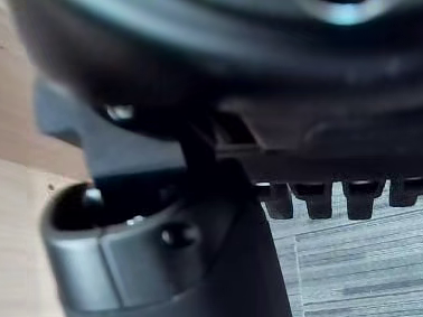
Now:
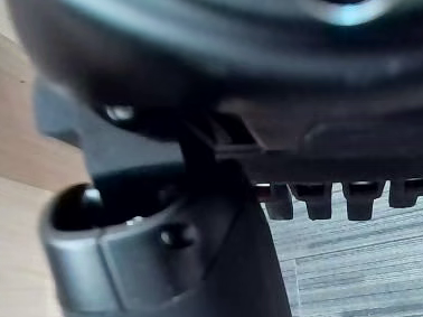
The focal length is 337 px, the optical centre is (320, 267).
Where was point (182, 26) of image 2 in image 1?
on the gripper
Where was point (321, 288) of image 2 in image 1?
[322, 265]
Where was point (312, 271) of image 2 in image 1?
[313, 248]
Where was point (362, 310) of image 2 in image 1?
[363, 286]
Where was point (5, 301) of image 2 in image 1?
out of view
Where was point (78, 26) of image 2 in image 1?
on the gripper
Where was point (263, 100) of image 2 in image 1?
on the gripper
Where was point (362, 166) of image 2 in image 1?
on the gripper
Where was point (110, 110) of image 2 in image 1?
on the gripper
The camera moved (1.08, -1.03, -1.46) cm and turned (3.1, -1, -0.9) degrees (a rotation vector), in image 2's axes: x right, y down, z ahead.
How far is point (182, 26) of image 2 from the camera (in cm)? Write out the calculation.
In image 1: it moves with the camera, so can't triangulate
Depth ≈ 3.7 cm
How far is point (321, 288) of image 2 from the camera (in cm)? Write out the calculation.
In image 1: (322, 265)
Lens distortion: small
Without the rotation = (322, 265) rotated by (-3.1, 1, 0.9) degrees = (328, 283)
Shift in x = 328 - 321 = 7 px, too small to triangulate
Depth ≈ 64.7 cm
